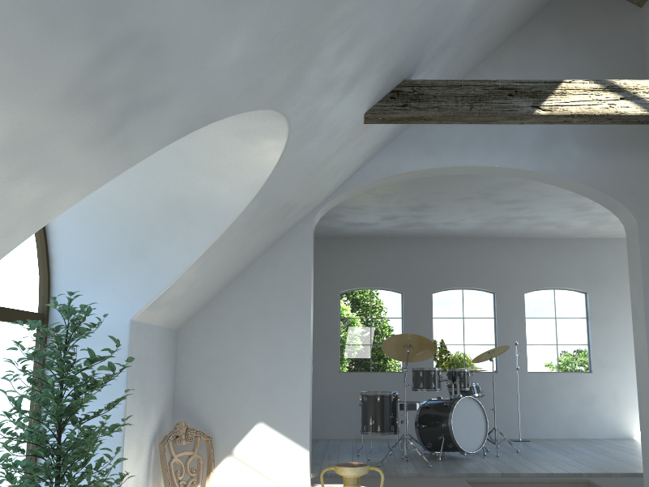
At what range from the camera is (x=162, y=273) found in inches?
174

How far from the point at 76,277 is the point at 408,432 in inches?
275

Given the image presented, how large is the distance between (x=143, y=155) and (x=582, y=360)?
9249 millimetres

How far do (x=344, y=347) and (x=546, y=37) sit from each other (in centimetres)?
604

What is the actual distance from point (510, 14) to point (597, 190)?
1555 mm

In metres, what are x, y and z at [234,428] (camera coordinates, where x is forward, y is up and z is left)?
(5.44, -1.38, 0.67)

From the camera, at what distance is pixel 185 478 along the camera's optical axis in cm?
539

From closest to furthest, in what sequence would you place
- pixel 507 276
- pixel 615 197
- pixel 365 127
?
pixel 365 127 < pixel 615 197 < pixel 507 276

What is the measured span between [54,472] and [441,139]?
3.67m

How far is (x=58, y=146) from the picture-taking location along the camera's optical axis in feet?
7.41

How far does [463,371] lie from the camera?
28.1ft

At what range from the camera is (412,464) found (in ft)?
25.1

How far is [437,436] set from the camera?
320 inches

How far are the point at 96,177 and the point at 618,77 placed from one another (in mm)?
4671

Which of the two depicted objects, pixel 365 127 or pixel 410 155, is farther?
pixel 410 155

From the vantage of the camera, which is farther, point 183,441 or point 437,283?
point 437,283

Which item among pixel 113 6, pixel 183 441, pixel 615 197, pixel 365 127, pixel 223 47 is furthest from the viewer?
pixel 615 197

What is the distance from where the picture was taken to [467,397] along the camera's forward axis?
27.0 feet

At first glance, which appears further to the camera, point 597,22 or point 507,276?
point 507,276

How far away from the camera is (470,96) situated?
4492mm

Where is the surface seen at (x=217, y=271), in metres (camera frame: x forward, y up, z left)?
(5.00, -0.19, 0.74)

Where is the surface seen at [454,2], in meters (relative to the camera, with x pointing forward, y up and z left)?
(4.01, 1.36, -0.74)

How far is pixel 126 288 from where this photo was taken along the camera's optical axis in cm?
444
